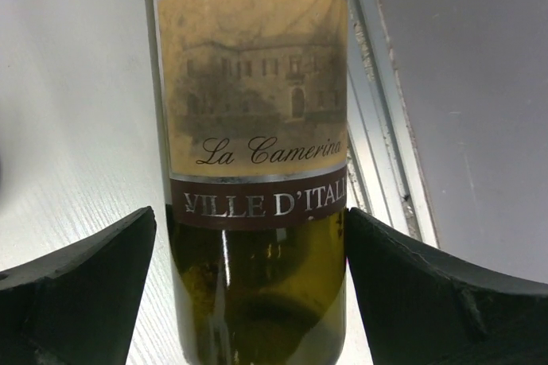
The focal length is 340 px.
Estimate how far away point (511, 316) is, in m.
0.053
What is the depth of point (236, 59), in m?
0.091
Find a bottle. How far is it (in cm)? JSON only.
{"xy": [251, 36], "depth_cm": 9.0}
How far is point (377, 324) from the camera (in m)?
0.109
